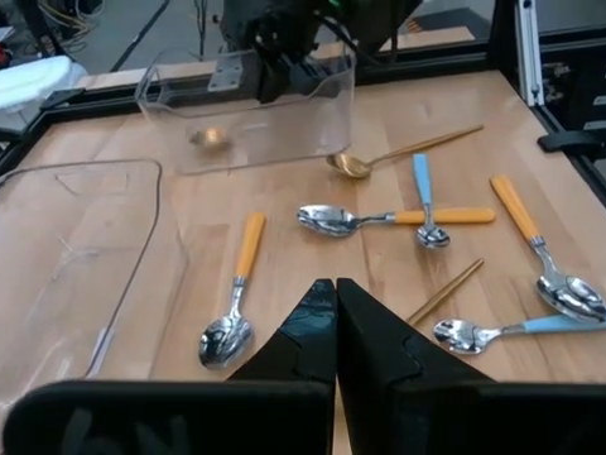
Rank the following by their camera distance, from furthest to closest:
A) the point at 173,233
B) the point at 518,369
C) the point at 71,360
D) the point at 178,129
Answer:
1. the point at 178,129
2. the point at 173,233
3. the point at 71,360
4. the point at 518,369

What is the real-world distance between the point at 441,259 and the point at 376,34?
9.19 inches

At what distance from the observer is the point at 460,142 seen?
50.9 cm

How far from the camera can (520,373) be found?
11.58 inches

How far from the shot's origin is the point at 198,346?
339 millimetres

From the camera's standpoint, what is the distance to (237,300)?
36.5cm

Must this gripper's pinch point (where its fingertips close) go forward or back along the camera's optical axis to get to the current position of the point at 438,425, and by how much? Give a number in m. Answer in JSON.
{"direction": "back", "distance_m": 0.065}

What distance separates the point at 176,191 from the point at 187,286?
0.159m

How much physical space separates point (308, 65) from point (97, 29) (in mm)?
4721

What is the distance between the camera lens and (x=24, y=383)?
33.1 centimetres

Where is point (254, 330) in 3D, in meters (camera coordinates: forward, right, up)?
(0.344, -0.041, -0.087)

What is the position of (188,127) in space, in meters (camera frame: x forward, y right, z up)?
(0.488, -0.138, 0.120)

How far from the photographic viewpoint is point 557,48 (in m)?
0.642

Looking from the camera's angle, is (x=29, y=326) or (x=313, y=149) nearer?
(x=29, y=326)

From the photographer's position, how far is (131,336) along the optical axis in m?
0.354

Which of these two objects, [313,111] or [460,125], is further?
[460,125]

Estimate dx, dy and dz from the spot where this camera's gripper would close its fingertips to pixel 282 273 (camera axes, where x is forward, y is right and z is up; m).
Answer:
(0.278, -0.027, -0.023)

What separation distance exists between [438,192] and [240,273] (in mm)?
229

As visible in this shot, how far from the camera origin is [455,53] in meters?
0.664

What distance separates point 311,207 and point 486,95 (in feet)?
1.123

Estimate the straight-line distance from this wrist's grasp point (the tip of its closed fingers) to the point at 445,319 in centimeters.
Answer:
25.4

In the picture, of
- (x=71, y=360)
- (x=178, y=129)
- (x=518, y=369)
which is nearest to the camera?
(x=518, y=369)

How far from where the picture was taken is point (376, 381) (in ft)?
0.214

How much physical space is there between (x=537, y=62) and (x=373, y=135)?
9.73 inches

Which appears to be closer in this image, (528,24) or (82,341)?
(82,341)

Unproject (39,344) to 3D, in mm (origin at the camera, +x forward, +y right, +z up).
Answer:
(358, -238, -105)

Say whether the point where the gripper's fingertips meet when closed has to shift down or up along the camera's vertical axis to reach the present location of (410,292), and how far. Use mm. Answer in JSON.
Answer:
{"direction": "down", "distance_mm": 36}
